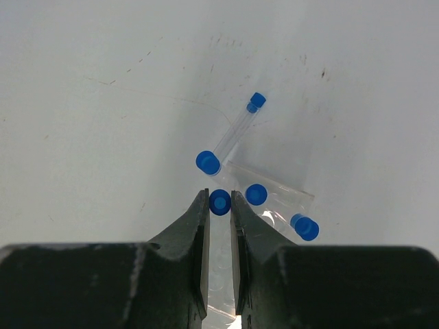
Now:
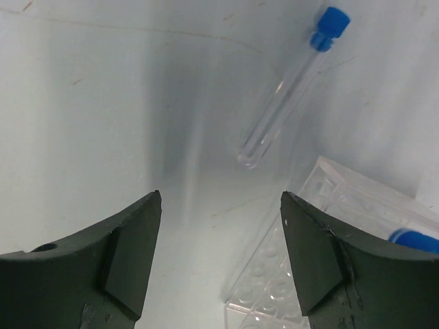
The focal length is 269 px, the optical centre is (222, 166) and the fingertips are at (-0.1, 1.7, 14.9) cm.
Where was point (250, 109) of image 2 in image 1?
[213, 140]
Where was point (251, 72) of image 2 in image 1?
[215, 121]
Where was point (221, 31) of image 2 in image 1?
[202, 100]
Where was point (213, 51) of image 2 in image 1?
[198, 109]
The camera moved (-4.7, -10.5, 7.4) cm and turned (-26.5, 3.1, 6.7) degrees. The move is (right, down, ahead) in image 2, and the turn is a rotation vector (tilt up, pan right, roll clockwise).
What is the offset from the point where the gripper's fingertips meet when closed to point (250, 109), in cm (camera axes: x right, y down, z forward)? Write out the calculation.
In image 1: (213, 140)
Lens distortion: small
Without the rotation = (213, 140) rotated by (26.5, -3.1, -6.7) degrees = (184, 0)
Disparity in y = 0 - 109 = -109 px
Pixels from centre = 0 - 166 = -166 px
Depth = (focal length * move down - pixels from centre * move ahead) / disparity = (269 * (-10.5) - (-166) * 7.4) / (-109) = (-2824.5 - (-1228.4)) / (-109) = -1596.1 / (-109) = 14.6 cm
Right of the camera = (x - centre x) * depth / focal length = (250 - 222) * 14.6 / 269 = 1.5 cm
Down from the camera = (y - centre y) * depth / focal length = (109 - 166) * 14.6 / 269 = -3.1 cm
Offset = (right, down, depth) - fingertips = (1.5, -3.1, 14.6) - (-0.1, 1.7, 14.9) = (1.6, -4.8, -0.3) cm
If I closed now, would that point be between the fingertips? no
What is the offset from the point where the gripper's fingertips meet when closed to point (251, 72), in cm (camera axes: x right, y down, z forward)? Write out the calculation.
In image 1: (215, 121)
Lens distortion: small
Without the rotation = (215, 121) rotated by (26.5, -3.1, -6.7) degrees = (182, -27)
Disparity in y = -27 - 72 = -99 px
Pixels from centre = -27 - 166 = -193 px
Depth = (focal length * move down - pixels from centre * move ahead) / disparity = (269 * (-10.5) - (-193) * 7.4) / (-99) = (-2824.5 - (-1428.2)) / (-99) = -1396.3 / (-99) = 14.1 cm
Right of the camera = (x - centre x) * depth / focal length = (251 - 222) * 14.1 / 269 = 1.5 cm
Down from the camera = (y - centre y) * depth / focal length = (72 - 166) * 14.1 / 269 = -4.9 cm
Offset = (right, down, depth) - fingertips = (1.5, -4.9, 14.1) - (-0.1, 1.7, 14.9) = (1.6, -6.6, -0.8) cm
If I closed now, would that point be between the fingertips? no
